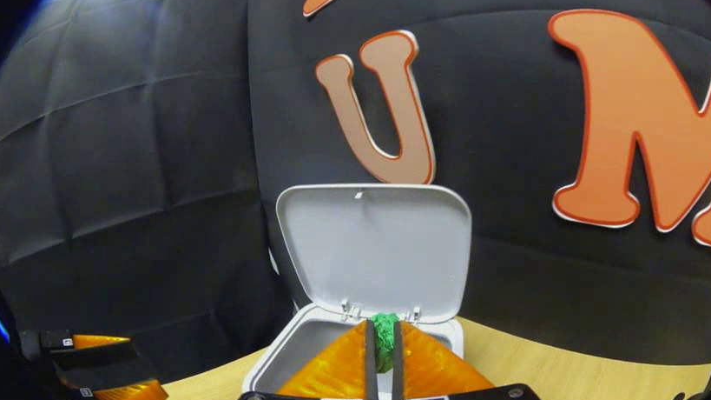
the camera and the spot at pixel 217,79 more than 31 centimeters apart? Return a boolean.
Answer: True
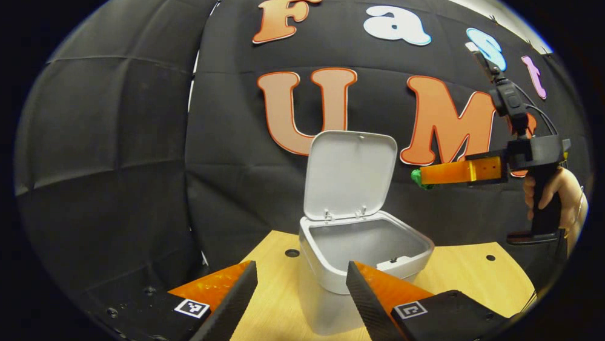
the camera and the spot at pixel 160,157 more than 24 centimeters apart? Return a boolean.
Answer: True
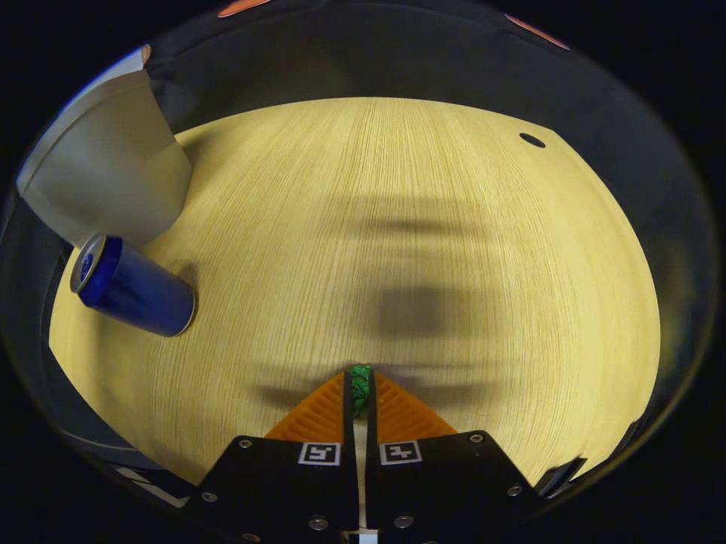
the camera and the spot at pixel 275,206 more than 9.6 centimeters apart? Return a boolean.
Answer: True
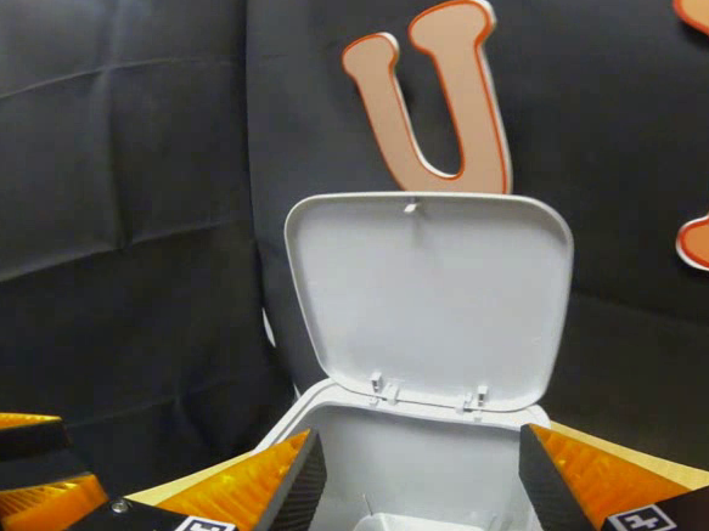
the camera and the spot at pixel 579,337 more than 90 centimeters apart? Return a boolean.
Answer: False
